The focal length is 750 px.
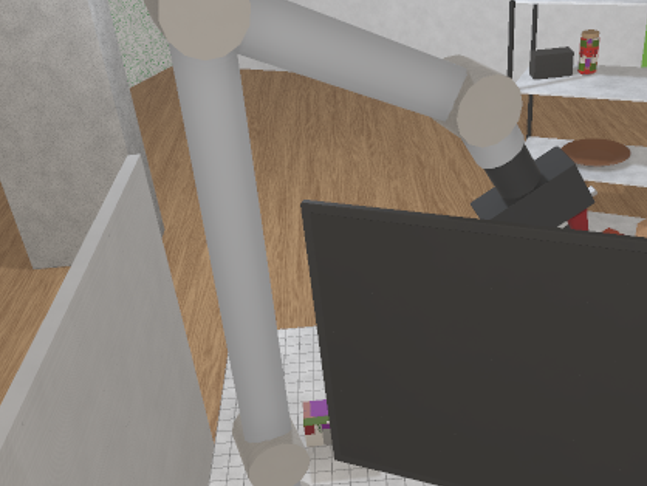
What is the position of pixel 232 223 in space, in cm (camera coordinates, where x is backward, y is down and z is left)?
(-69.8, -1.8, 8.3)

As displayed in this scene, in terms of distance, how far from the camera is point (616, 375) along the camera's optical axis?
0.628m

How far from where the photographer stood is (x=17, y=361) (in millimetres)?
2408

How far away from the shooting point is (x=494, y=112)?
744 millimetres

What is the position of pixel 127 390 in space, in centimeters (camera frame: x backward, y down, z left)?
(-96.9, 19.1, 25.3)

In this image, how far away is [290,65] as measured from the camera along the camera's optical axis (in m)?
0.665

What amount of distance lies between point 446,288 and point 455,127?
17.8 cm

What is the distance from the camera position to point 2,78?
254.7cm

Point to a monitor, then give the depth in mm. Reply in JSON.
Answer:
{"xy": [582, 409], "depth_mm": 660}

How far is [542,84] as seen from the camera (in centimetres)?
248.3

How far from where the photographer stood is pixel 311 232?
687mm

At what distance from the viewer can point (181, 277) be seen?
275.2 cm

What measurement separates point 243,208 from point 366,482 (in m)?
0.474
